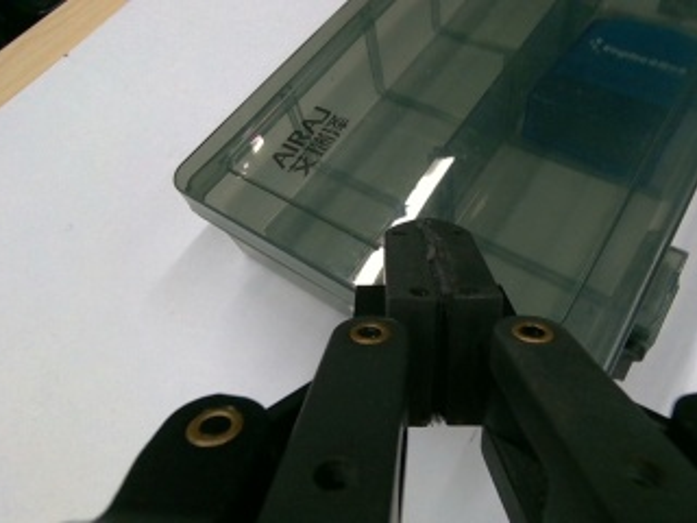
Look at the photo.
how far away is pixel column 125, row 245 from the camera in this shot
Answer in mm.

205

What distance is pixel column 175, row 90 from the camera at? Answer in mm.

251

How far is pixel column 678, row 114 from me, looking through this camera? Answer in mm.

151

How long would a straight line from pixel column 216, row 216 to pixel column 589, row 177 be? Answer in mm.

133

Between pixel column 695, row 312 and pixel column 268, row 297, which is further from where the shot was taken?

pixel column 268, row 297

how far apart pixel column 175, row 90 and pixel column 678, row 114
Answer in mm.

228

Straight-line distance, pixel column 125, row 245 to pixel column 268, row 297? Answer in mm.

73

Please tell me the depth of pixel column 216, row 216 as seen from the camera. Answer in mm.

148

